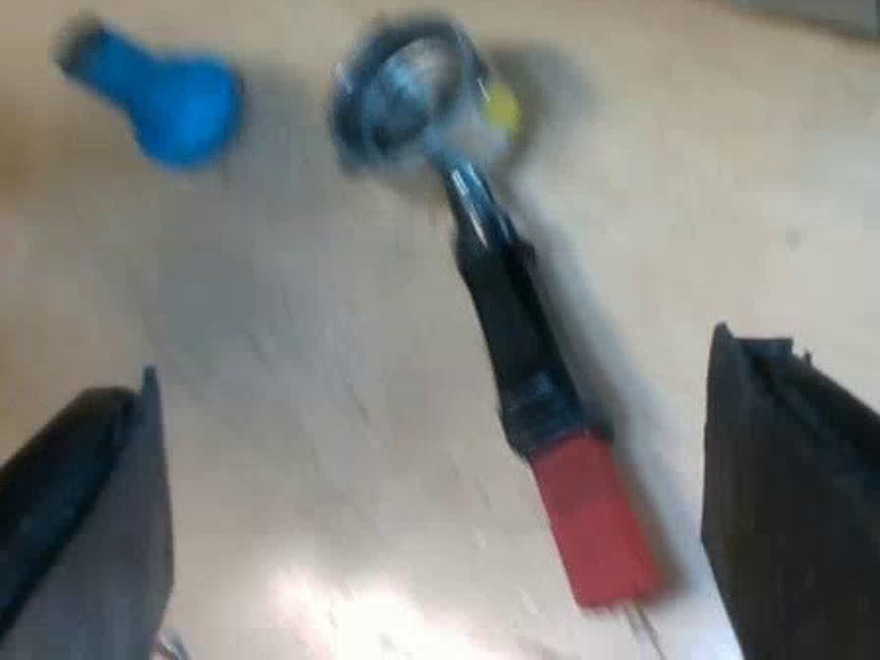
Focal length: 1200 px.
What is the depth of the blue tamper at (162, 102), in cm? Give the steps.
True span ≈ 6.9 cm
Endpoints: (65, 73), (240, 126)
Span in the image = √((240 − 65)² + (126 − 73)²) = 183 px
Distance from the camera = focal length × true span / span in the image = 1200 × 6.9 / 183 = 45.2 cm
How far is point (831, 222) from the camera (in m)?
0.346
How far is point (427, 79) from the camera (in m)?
0.400
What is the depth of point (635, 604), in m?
0.336
